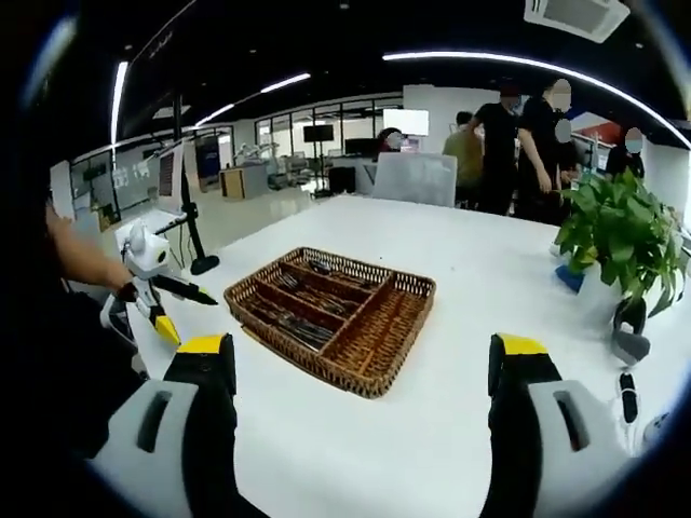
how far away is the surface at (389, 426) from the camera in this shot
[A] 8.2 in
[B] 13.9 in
[A]
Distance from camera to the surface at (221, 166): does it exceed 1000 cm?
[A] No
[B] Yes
[A]
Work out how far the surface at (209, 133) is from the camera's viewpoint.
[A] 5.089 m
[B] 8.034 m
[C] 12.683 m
[A]
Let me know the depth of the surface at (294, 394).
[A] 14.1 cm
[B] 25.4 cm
[B]
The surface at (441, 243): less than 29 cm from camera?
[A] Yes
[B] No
[B]
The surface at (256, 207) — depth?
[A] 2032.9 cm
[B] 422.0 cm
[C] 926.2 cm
[B]
